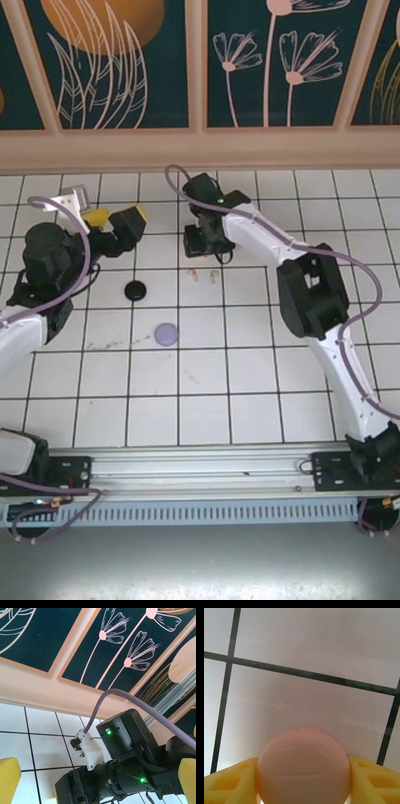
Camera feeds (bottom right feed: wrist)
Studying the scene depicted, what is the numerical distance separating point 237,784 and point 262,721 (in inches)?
1.56

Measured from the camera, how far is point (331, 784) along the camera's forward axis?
0.247ft

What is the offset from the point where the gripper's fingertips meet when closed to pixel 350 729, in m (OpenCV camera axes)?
(0.027, -0.022, 0.000)

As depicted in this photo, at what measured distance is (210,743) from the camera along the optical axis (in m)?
0.102

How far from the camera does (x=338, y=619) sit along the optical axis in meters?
0.088

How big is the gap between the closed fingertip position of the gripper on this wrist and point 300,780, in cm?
1.8

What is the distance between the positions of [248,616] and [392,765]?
4.71 inches

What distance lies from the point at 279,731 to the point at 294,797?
3.7 cm

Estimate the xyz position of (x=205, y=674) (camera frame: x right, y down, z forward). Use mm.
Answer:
(-60, -20, 98)

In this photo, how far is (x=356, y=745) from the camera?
93 mm

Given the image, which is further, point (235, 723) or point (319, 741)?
point (235, 723)

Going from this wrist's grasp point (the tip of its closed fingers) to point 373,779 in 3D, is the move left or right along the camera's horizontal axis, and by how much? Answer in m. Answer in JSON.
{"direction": "right", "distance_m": 0.029}

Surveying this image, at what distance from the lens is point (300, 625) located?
0.297ft

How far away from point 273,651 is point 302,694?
0.030 meters

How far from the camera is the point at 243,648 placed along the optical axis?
0.095 meters

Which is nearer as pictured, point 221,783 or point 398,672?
point 221,783

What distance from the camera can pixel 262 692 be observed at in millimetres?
96

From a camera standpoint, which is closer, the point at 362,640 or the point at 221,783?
the point at 221,783

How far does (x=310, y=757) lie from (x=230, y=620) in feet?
0.294

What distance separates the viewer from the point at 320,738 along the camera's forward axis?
0.079 meters

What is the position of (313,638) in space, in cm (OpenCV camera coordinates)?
(0.6, -3.8, 9.0)

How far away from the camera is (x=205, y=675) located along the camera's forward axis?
0.099m

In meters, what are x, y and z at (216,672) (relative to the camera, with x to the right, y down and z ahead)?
(-0.052, -0.021, 0.098)
